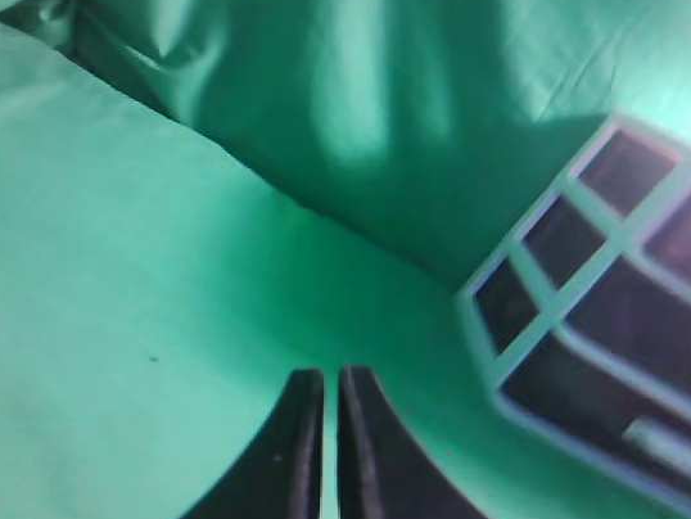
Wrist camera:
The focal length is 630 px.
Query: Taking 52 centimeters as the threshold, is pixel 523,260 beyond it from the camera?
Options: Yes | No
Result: Yes
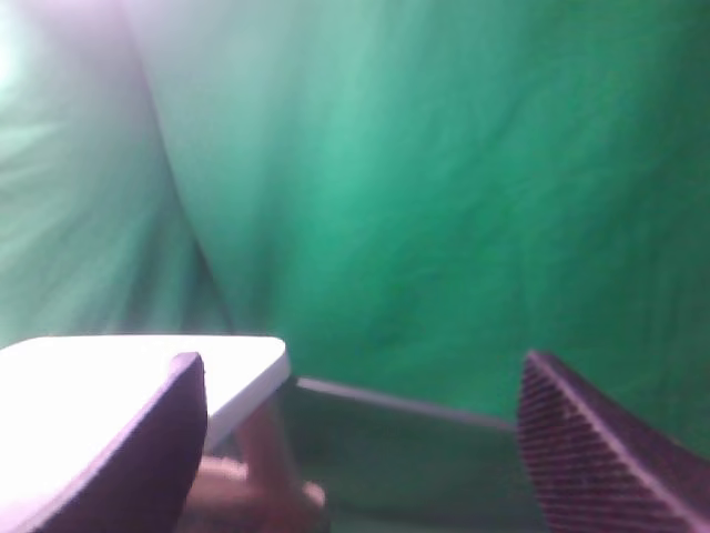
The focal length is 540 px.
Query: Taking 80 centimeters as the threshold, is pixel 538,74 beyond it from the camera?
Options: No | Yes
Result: No
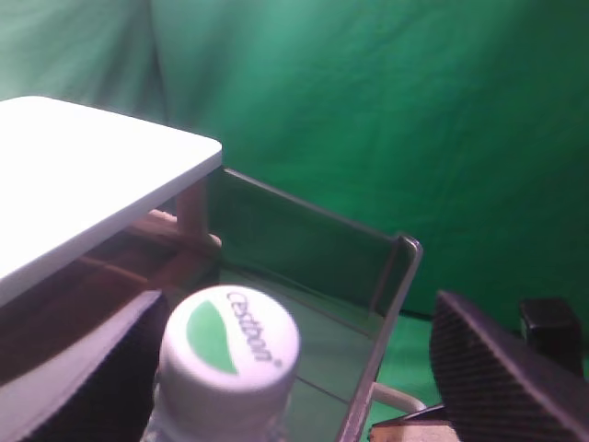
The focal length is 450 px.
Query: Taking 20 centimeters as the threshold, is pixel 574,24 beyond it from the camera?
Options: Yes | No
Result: Yes
